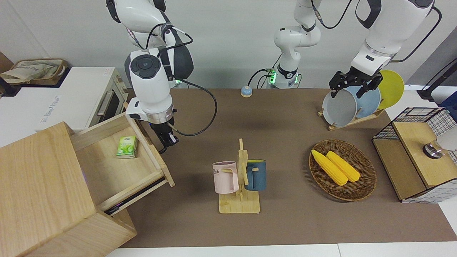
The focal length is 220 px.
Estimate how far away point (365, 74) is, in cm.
64.4
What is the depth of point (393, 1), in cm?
50.7
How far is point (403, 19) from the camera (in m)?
0.500
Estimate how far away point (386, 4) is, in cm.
53.1
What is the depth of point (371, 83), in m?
0.735
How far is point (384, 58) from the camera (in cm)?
57.6
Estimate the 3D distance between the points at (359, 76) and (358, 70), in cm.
1.9
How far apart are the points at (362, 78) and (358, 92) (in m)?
0.127
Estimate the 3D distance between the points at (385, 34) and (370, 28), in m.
0.055
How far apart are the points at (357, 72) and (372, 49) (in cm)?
8.5
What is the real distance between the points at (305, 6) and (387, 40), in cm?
57.5
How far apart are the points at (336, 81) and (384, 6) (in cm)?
22.4
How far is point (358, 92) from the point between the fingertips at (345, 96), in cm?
4.5
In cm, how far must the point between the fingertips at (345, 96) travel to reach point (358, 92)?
4.6
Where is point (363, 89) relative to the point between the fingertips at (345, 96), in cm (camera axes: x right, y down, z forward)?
4.6, -1.8, -3.4
